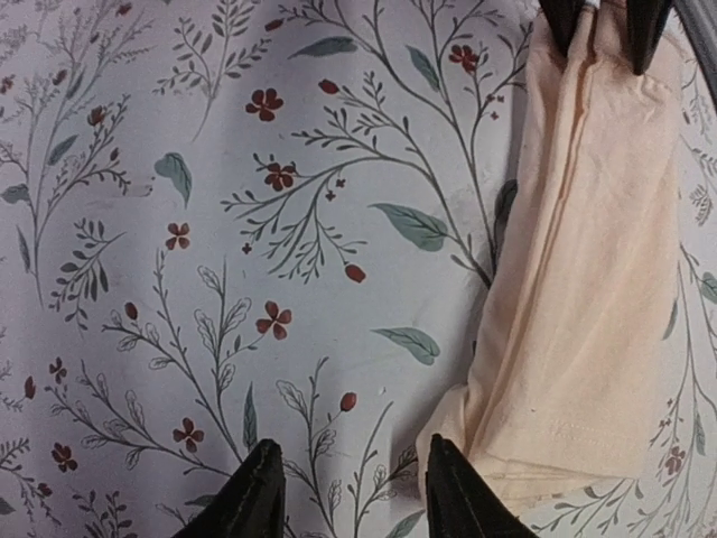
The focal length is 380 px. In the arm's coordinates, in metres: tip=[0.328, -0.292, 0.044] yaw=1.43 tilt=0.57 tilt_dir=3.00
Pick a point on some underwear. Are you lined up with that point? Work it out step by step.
Underwear: at (583, 279)
Where the gripper would land: (356, 413)
Gap right in the image ≈ 0.081 m
Gap up in the image ≈ 0.049 m
Image right, in the arm's axes = (cos(yaw), sin(yaw)) = (cos(1.43), sin(1.43)) = (0.140, 0.990)
Image up, in the arm's axes = (-sin(yaw), cos(yaw)) = (-0.990, 0.140)
Move = gap right × image right + gap up × image up = 0.081 × (0.140, 0.990) + 0.049 × (-0.990, 0.140) = (-0.037, 0.087) m
New position = tip + move = (0.328, -0.292) + (-0.037, 0.087) = (0.291, -0.205) m
Length of the move = √((-0.037)² + 0.087²) = 0.095 m
Lined up (within 0.02 m)? 0.095 ≥ 0.02, so no
